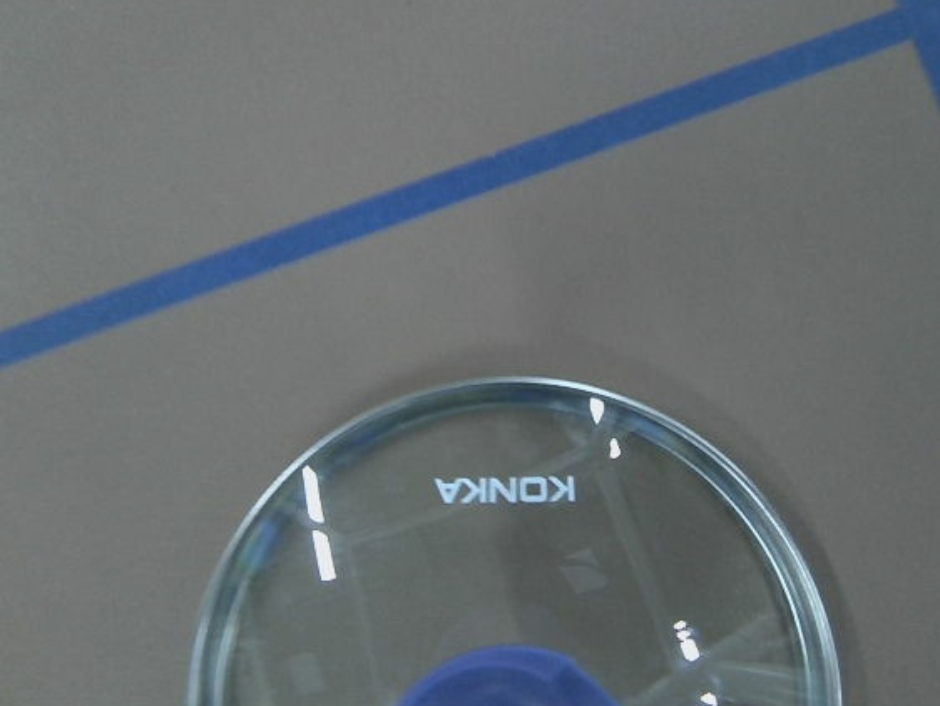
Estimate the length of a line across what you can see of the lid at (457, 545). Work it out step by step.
Real size ≈ 15.7 cm
Edges: (229, 545), (793, 545)
Size in the image = 793 - 229 = 564 px
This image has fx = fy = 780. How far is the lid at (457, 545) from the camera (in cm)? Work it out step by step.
Depth = focal length × real size / size in the image = 780 × 15.7 / 564 = 21.7 cm
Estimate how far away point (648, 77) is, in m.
0.23
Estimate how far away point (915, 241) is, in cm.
22.5
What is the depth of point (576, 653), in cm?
21.6
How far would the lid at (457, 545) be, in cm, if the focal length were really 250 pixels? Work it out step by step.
Depth = focal length × real size / size in the image = 250 × 15.7 / 564 = 7.0 cm
